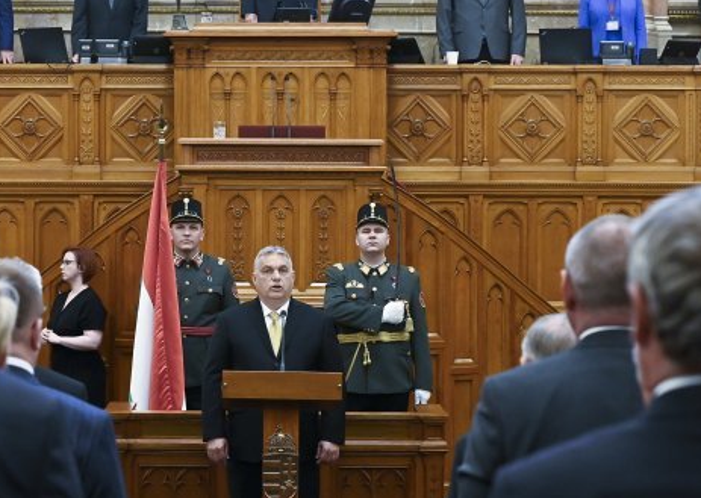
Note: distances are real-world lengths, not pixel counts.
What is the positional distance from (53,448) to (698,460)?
1.00 meters

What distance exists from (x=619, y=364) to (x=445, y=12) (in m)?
9.95

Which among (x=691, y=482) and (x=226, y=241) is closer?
(x=691, y=482)

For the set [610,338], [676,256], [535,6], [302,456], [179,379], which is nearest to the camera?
[676,256]

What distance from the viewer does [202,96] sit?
11.7 metres

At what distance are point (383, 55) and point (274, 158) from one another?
1.26 m

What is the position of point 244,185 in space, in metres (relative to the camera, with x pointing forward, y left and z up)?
(10.87, 0.63, 0.38)

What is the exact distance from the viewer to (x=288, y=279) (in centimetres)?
800

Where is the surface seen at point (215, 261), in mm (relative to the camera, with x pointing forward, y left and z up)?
(10033, 736, -66)

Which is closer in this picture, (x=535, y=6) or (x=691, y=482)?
(x=691, y=482)

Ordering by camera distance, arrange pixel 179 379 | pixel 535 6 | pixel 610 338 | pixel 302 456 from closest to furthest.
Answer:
pixel 610 338
pixel 302 456
pixel 179 379
pixel 535 6

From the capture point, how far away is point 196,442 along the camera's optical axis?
8076 mm

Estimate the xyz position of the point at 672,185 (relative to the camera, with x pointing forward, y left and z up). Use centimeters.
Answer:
(1203, -210, 41)

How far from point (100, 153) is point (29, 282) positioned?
850 centimetres

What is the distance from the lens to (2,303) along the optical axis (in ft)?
11.3

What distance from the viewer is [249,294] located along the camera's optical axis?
10.6m

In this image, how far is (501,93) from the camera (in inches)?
479

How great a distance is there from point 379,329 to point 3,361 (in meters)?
5.62

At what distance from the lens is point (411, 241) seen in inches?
432

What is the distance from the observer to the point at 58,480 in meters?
2.79

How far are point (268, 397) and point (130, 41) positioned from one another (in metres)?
6.08

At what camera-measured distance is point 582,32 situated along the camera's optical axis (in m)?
12.4
